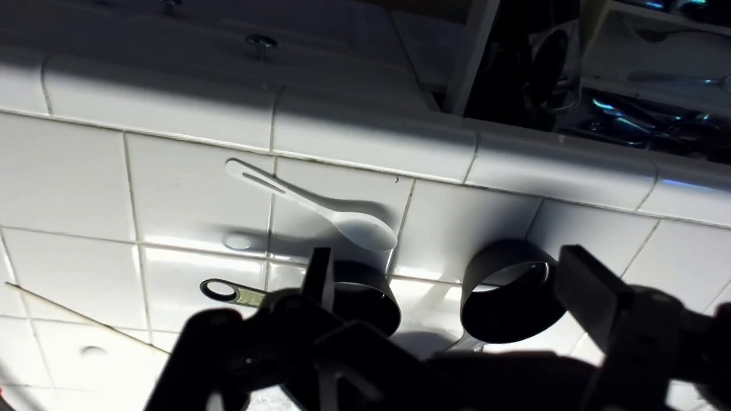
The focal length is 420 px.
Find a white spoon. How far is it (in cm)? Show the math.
Location: (364, 229)
Edges: (226, 161), (395, 245)
Apparent size = √((395 - 226)² + (245 - 161)²) = 189 px
Actual size ≈ 15.4 cm
Depth = focal length × actual size / apparent size = 420 × 15.4 / 189 = 34.2 cm
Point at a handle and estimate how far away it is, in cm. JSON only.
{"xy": [244, 295], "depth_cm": 35.4}
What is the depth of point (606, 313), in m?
0.128
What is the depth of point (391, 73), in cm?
48.7
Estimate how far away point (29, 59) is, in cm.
28.5
